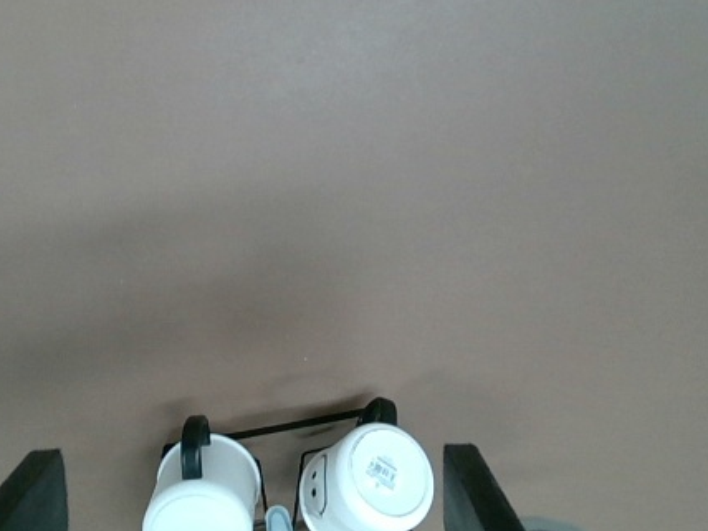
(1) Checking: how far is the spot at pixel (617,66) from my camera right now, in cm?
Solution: Close to 61.1cm.
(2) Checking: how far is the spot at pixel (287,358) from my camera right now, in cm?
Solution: Close to 64.0cm.
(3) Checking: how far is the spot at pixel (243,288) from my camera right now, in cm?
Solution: Close to 61.7cm.
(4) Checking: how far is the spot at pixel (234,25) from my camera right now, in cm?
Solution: Close to 55.6cm.
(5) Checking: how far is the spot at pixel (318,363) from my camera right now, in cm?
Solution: Close to 64.6cm.
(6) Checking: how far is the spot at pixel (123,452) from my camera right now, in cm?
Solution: Close to 64.3cm.
